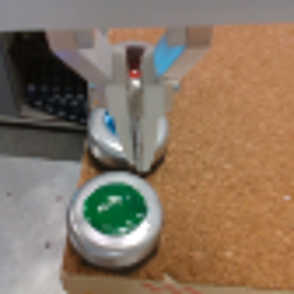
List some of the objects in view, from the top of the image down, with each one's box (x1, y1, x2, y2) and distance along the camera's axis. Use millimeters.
1. silver round tin: [88, 108, 168, 168], 282 mm
2. silver round tin: [66, 172, 161, 270], 244 mm

